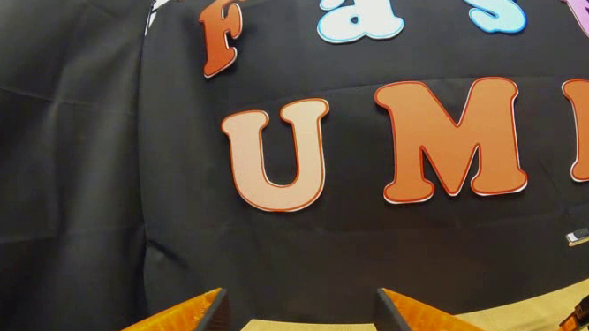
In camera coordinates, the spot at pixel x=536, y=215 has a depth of 52.2 cm.
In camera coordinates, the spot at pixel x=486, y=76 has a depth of 57.6 cm.
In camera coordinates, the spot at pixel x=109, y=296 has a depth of 62.9 cm.
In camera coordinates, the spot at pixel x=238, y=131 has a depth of 81.7 cm.
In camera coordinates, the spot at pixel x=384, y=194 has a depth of 66.8 cm.
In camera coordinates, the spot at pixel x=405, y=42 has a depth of 65.6 cm.
